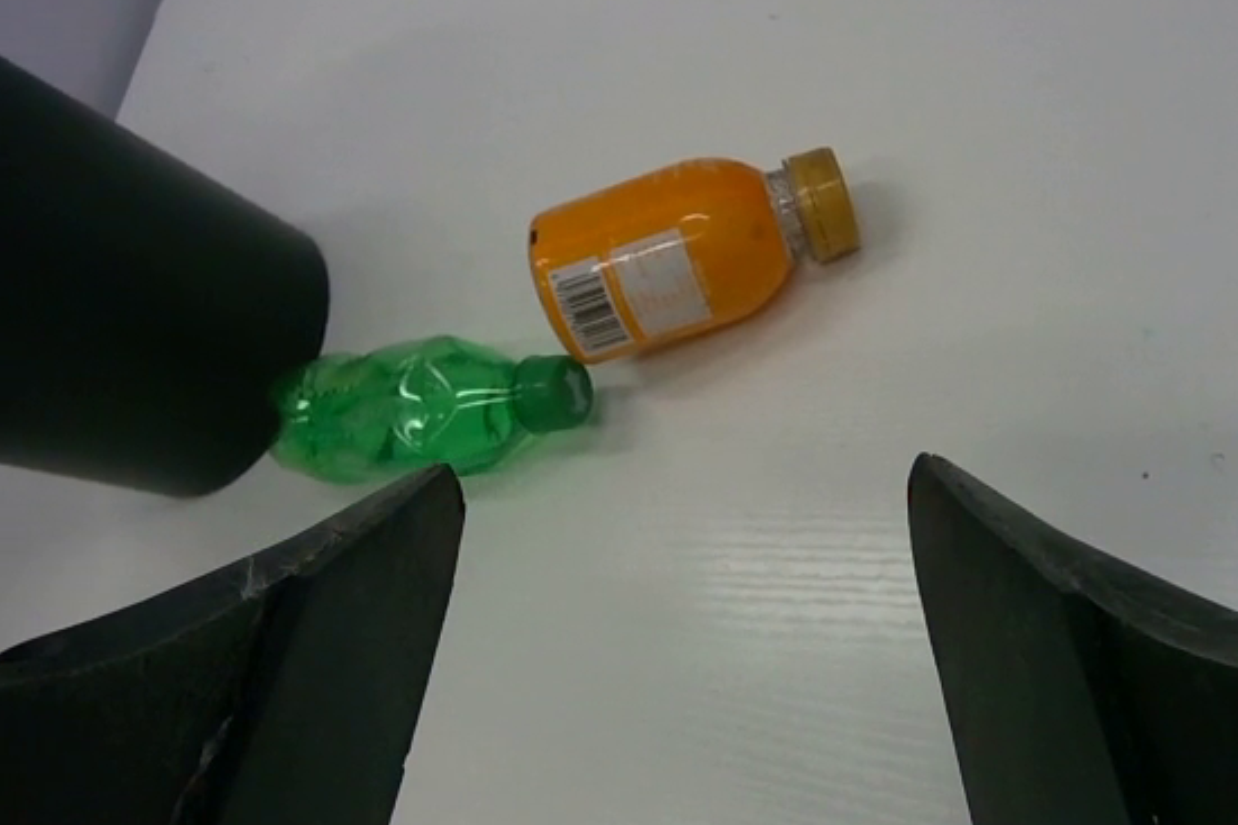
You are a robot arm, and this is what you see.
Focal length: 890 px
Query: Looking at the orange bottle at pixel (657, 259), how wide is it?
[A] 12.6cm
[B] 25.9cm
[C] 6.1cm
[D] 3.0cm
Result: C
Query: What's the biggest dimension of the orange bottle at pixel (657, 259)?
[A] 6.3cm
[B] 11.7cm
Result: B
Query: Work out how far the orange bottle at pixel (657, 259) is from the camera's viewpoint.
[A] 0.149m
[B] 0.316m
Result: B
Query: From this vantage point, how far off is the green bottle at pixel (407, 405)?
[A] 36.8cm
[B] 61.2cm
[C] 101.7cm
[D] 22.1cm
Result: A
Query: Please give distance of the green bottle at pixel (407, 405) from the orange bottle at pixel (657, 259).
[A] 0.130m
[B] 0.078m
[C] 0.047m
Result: A
